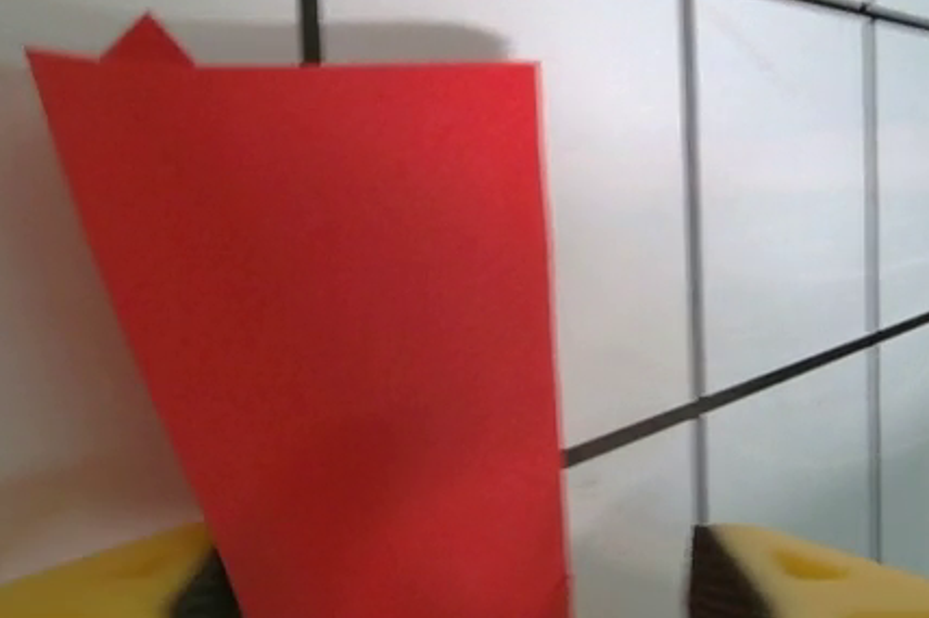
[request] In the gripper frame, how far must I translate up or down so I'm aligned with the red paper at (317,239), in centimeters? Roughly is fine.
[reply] 2 centimeters up
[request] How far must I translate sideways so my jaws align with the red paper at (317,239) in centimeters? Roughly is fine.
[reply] 2 centimeters to the left
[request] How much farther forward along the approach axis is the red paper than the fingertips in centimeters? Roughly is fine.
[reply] 3 centimeters
